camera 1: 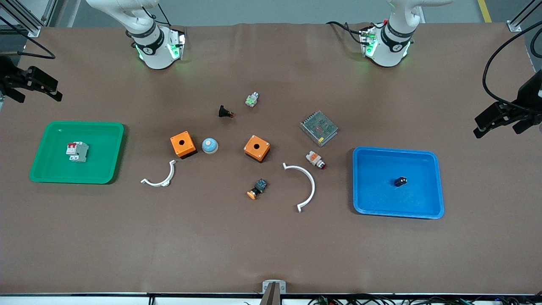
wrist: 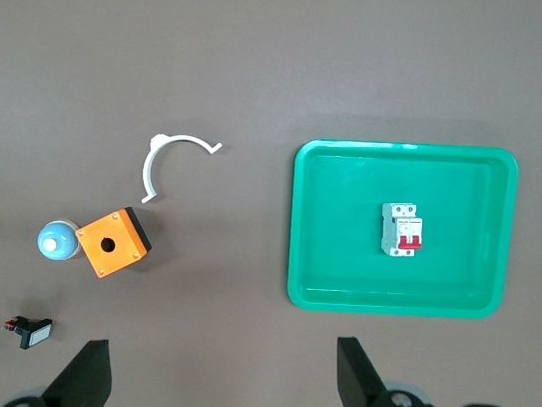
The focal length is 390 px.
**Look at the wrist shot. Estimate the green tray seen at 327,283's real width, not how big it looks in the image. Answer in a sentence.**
It's about 0.328 m across.

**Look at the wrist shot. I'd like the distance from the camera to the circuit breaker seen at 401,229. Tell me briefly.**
0.541 m or so.

